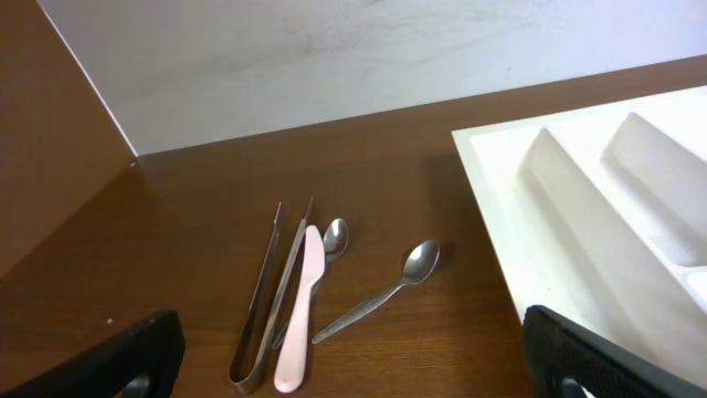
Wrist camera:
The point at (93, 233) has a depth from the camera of 50.5 centimetres.
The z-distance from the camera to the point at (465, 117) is 53.1 centimetres.
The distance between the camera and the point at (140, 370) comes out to 7.8 centimetres.
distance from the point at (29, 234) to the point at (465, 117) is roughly 65.8 centimetres
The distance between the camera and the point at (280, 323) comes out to 30.8 centimetres.
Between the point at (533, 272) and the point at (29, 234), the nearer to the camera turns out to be the point at (533, 272).
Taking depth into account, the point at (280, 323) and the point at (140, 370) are 24.0 centimetres apart.
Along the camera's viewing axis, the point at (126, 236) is 47.9 centimetres out.
